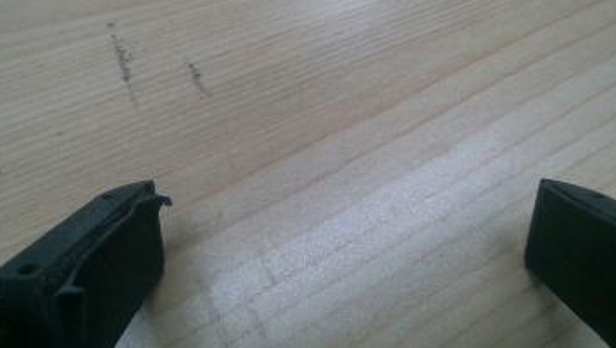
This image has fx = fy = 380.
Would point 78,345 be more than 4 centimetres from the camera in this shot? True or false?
True

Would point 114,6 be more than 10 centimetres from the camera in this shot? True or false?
True

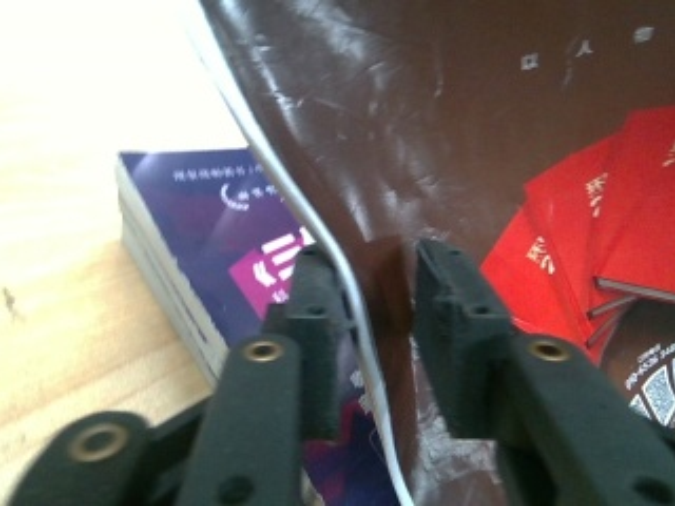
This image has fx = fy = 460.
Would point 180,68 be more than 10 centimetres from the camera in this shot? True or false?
True

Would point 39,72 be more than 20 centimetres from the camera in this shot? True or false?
True

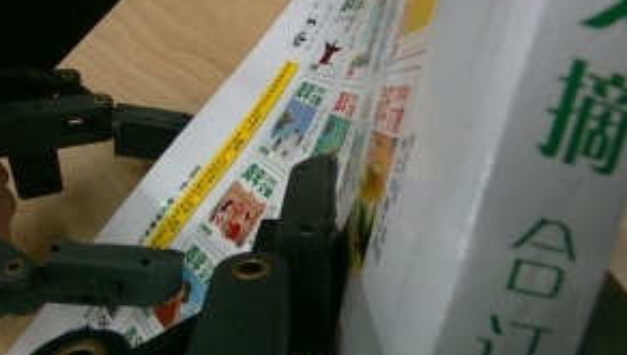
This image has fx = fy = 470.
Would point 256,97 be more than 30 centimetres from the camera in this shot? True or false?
False

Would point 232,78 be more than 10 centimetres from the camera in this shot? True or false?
True

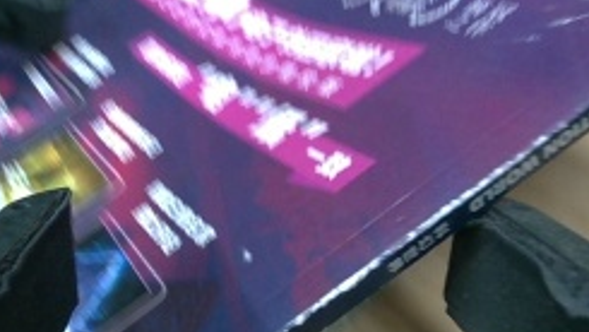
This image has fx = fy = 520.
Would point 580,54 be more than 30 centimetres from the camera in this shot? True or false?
False

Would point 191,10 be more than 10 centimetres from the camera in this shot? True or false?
True

